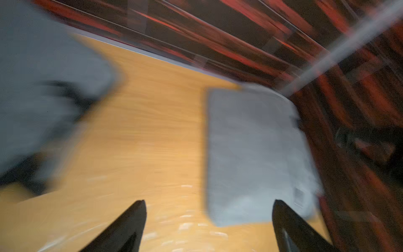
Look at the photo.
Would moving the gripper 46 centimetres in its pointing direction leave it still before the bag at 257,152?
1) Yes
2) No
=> 2
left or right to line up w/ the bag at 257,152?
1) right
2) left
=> 1
